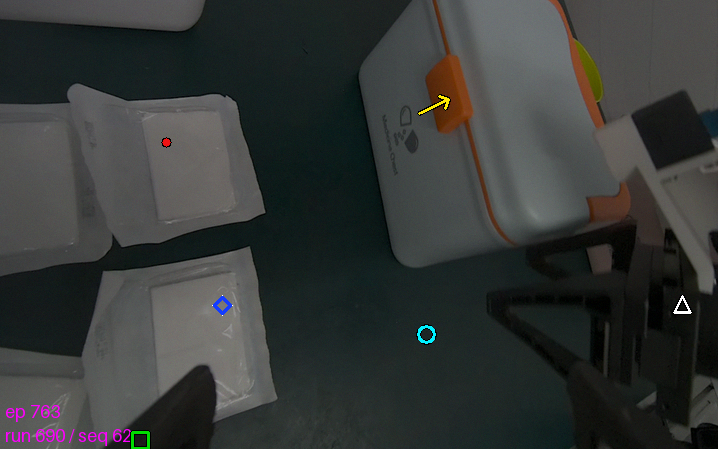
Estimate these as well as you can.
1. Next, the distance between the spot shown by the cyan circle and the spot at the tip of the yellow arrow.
19.9 centimetres
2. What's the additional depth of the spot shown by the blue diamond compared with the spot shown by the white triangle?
10.1 centimetres
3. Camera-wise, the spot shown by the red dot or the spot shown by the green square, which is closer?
the spot shown by the green square
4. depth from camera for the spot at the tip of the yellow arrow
25.6 centimetres
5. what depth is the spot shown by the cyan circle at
34.7 centimetres
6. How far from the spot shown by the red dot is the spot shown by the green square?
23.7 centimetres
